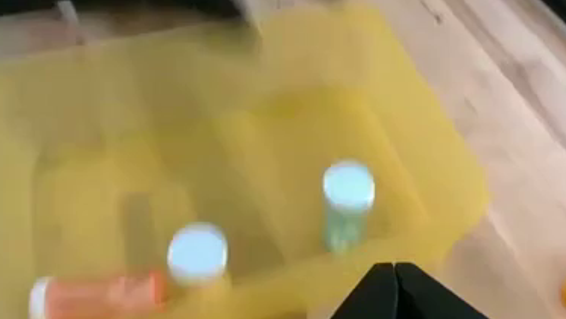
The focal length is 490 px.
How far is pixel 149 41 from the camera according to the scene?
13.06 inches

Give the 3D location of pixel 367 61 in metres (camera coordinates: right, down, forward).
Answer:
(0.062, -0.070, 0.356)

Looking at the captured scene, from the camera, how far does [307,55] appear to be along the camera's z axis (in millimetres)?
363

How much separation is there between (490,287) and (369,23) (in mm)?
193

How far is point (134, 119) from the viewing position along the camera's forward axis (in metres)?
0.361

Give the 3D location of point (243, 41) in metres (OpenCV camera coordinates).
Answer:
(-0.025, -0.078, 0.347)

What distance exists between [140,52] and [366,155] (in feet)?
0.530

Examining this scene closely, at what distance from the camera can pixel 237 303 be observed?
0.229 metres

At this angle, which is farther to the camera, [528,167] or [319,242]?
[528,167]

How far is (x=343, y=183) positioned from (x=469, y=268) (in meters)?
0.105

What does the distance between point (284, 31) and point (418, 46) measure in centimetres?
13.7

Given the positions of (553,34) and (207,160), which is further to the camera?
(553,34)

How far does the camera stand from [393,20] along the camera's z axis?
1.459 feet

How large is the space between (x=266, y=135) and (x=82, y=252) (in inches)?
5.52

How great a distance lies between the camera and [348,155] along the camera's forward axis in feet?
1.144

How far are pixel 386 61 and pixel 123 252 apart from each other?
0.206m

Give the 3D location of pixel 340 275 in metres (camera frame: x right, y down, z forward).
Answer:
(0.029, 0.058, 0.241)

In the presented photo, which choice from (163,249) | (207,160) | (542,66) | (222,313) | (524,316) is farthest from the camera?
(542,66)

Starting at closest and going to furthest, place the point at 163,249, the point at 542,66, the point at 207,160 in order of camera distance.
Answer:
the point at 163,249
the point at 207,160
the point at 542,66

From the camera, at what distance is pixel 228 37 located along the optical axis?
343mm

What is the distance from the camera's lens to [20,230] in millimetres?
312

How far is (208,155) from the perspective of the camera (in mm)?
353
